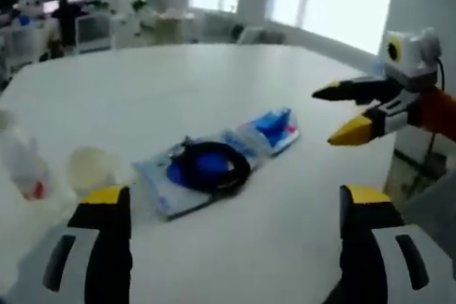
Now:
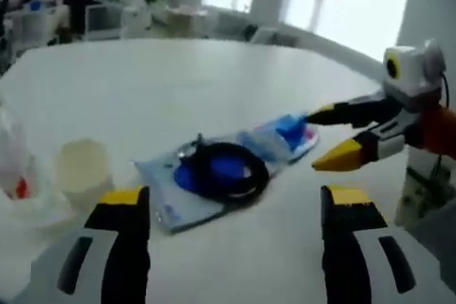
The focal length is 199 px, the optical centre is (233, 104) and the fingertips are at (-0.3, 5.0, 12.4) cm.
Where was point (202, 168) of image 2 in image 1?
[190, 165]
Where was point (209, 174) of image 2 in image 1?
[196, 170]
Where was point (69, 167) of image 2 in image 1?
[79, 171]
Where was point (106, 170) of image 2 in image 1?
[108, 171]
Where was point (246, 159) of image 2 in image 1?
[229, 155]
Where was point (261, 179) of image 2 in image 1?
[243, 172]
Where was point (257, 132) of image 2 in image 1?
[239, 130]
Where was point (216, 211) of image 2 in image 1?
[204, 201]
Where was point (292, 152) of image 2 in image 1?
[273, 147]
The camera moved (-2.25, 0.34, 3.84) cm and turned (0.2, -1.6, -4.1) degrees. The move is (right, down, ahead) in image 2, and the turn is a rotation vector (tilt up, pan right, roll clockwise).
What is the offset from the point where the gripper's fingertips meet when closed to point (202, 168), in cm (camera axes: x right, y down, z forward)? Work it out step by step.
In image 1: (190, 165)
Lens distortion: small
Corrected for the turn = (190, 165) rotated by (-0.2, 1.6, 4.1) degrees = (191, 162)
Shift in x = 191 - 202 = -11 px
Pixels from centre = 191 - 233 = -42 px
Depth = (focal length × move right - pixels from centre × move ahead) / shift = (199 × (-2.25) - (-42) × 3.84) / (-11) = (-447.75 - (-161.28)) / (-11) = -286.47 / (-11) = 26.0 cm
Right of the camera ≈ -4.2 cm
Down from the camera ≈ 8.8 cm
Offset = (right, down, depth) - fingertips = (-4.2, 8.8, 26.0) - (-0.3, 5.0, 12.4) = (-3.9, 3.8, 13.6) cm
Would closing now pinch that exact spot? no
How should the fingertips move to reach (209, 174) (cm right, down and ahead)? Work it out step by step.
In image 1: (196, 170)
Lens distortion: too large to triangulate
Depth by eye ≈ 25.0 cm
Right of the camera ≈ -3.1 cm
Down from the camera ≈ 9.3 cm
Offset = (right, down, depth) - fingertips = (-3.1, 9.3, 25.0) - (-0.3, 5.0, 12.4) = (-2.8, 4.3, 12.6) cm
Would closing now pinch that exact spot? no
